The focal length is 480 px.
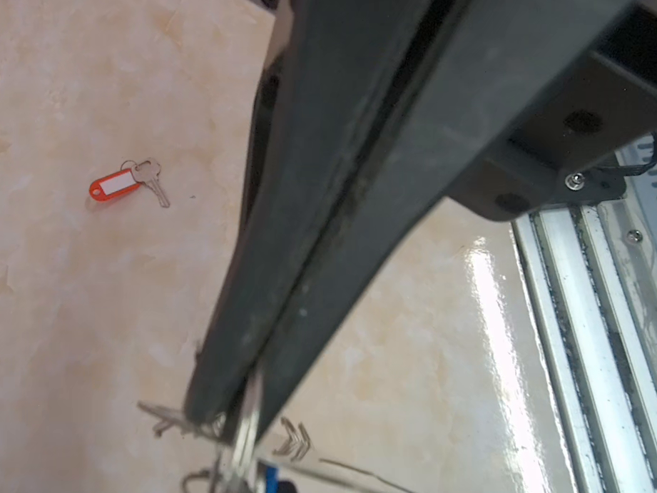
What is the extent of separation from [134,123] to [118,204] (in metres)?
0.081

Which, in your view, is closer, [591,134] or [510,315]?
[591,134]

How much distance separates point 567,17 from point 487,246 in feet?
1.122

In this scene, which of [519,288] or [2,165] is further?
[2,165]

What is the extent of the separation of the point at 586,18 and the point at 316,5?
0.116ft

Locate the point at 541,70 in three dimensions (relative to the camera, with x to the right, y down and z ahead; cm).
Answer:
(2.7, -2.2, 6.8)

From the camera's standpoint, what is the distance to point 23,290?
0.387 metres

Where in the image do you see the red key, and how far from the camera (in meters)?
[123,185], 0.411 meters

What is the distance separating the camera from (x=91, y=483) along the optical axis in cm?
33.8

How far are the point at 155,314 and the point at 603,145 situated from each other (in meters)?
0.344

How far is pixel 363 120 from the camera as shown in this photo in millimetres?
65

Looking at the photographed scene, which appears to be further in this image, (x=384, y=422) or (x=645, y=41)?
(x=384, y=422)

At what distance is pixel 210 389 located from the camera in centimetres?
6.3

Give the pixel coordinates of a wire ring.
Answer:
[244, 436]

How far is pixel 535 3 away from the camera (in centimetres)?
6.7

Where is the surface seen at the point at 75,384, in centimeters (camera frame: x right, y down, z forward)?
(-20.4, 10.4, 36.1)

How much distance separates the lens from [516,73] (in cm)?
6.7

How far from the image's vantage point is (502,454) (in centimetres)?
34.7

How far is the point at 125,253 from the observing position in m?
0.398
